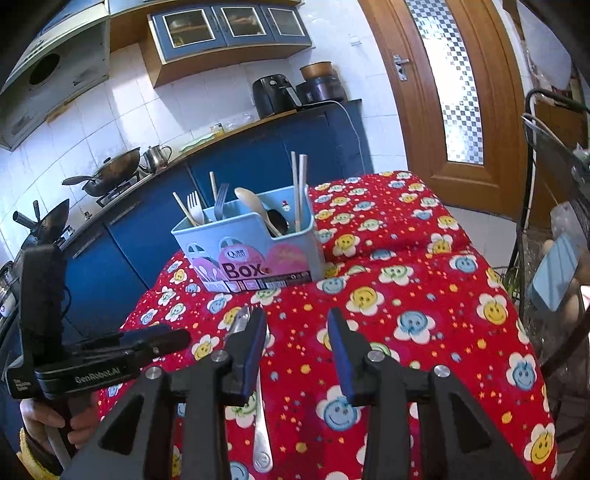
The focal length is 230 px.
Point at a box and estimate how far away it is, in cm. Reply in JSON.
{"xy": [232, 254], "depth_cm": 27.1}
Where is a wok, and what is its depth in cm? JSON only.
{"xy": [117, 170], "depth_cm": 67.0}
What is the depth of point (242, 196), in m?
0.268
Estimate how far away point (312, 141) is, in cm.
111.2
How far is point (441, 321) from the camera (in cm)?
17.2
